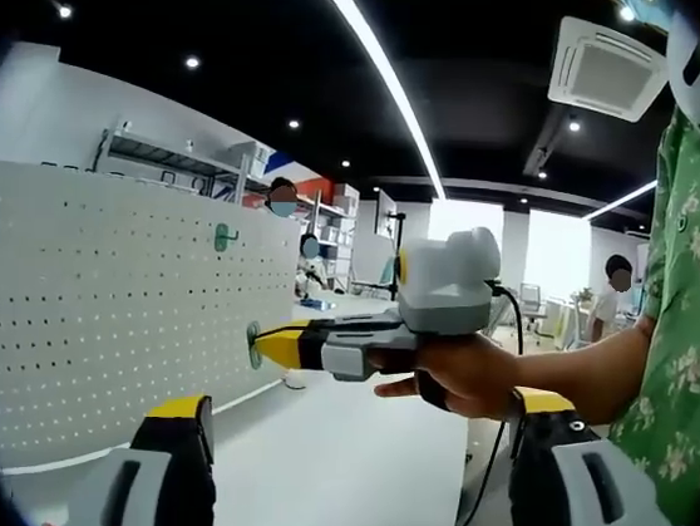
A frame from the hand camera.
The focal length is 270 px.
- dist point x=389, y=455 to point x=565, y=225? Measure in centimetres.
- Roughly 615.2 centimetres in a straight line.
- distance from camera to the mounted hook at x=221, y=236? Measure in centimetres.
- Close to 38.6 centimetres.
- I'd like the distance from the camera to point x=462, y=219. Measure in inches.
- I'd estimate 206.0 inches.
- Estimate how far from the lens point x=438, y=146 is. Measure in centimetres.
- Roughly 374.0 centimetres from the viewpoint.
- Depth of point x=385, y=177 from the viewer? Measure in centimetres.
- Around 505.7 centimetres.
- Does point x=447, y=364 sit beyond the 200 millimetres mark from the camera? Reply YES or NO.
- NO.
